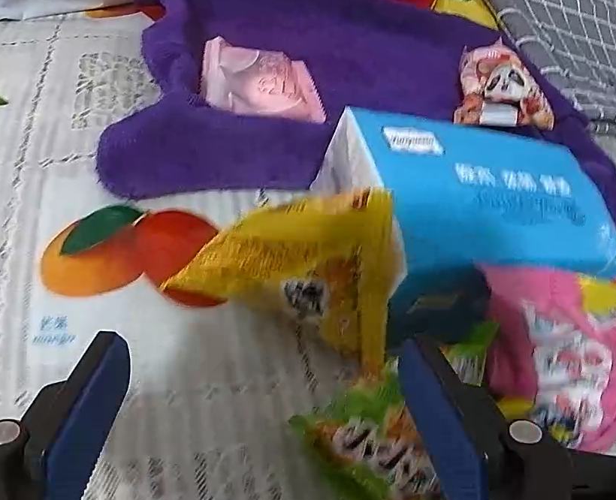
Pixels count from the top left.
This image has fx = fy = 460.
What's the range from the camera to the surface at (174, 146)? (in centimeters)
19.5 centimeters.
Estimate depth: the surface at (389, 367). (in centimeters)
15.8 centimeters.
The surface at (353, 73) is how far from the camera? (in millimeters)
325 millimeters.
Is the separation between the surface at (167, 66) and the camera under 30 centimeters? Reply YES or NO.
YES.
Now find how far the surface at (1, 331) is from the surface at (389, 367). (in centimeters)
14.6 centimeters.
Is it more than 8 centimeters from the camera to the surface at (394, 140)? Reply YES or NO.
YES.
